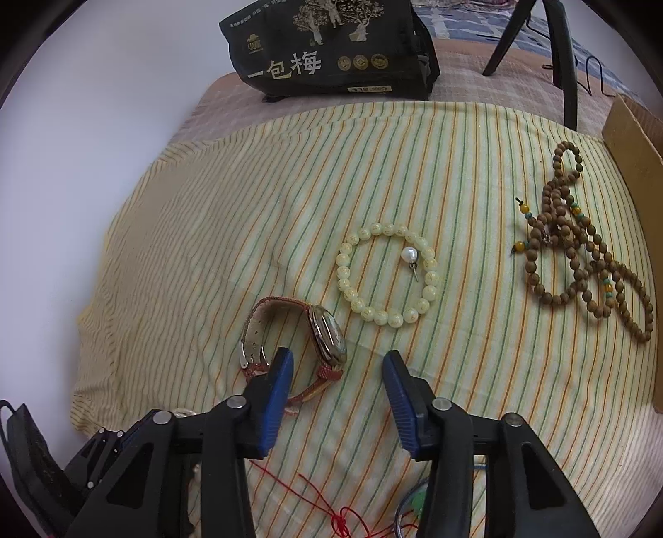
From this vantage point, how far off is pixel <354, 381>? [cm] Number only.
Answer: 12.5
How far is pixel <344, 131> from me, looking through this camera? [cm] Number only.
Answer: 19.0
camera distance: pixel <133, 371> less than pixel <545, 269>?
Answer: no
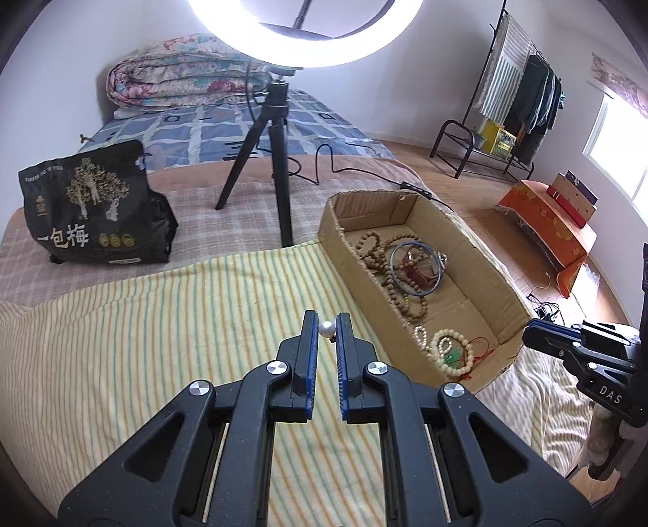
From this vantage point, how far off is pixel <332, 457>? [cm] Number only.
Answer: 15.4
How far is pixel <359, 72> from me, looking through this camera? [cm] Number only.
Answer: 134.1
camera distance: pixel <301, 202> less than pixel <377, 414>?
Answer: no
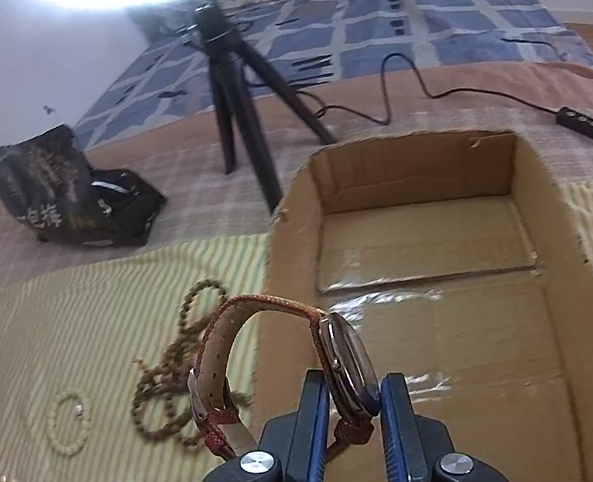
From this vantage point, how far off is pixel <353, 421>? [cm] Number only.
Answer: 10.5
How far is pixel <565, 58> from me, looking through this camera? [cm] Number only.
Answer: 46.5
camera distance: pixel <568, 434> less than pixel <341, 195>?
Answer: yes
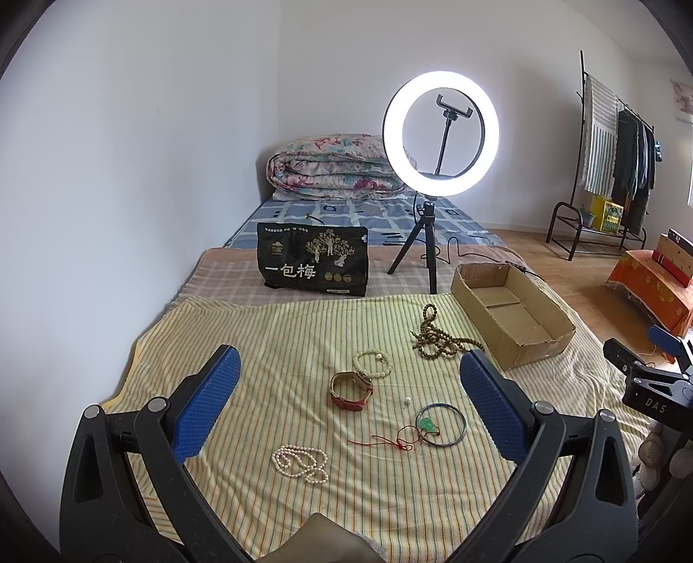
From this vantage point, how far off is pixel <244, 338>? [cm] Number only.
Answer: 43.4
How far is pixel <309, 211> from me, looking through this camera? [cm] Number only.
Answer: 113.3
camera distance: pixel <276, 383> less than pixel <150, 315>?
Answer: yes
